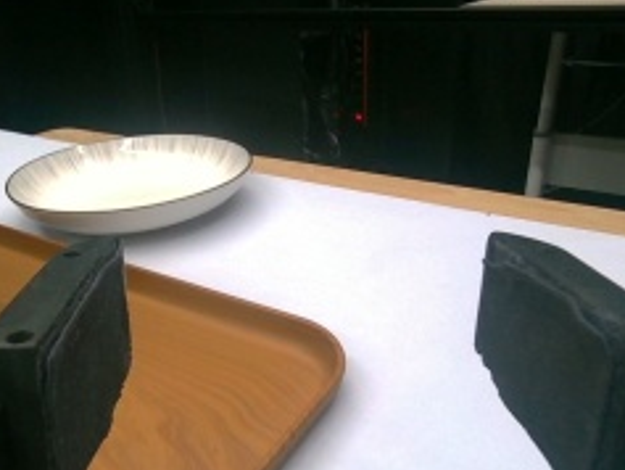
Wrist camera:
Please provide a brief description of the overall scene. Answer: A white dish with a dark rim and a brown tray with a wood grain rest on a white surface with a wooden edge. Two dark gripper jaws extend into view from the left and right sides. The background is mostly dark, with a small red light and a pale frame-like structure on the right.
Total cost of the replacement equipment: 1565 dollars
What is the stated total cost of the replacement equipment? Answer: 1565 dollars
Of the plate at pixel (133, 180) and pixel (547, 54), is the latter farther from the camera? Answer: yes
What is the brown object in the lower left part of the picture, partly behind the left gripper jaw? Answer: It is a tray with a wood grain and a rounded corner.
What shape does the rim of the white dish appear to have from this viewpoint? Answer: The rim of the dish appears oval from this viewpoint.
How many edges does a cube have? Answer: A cube has twelve edges.
